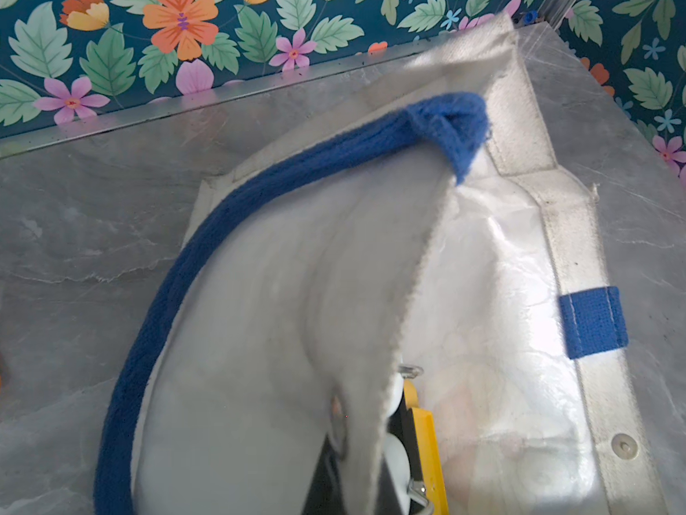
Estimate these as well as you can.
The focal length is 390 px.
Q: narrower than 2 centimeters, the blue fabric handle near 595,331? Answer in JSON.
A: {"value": false}
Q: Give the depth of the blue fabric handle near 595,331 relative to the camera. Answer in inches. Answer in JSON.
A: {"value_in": 9.8}
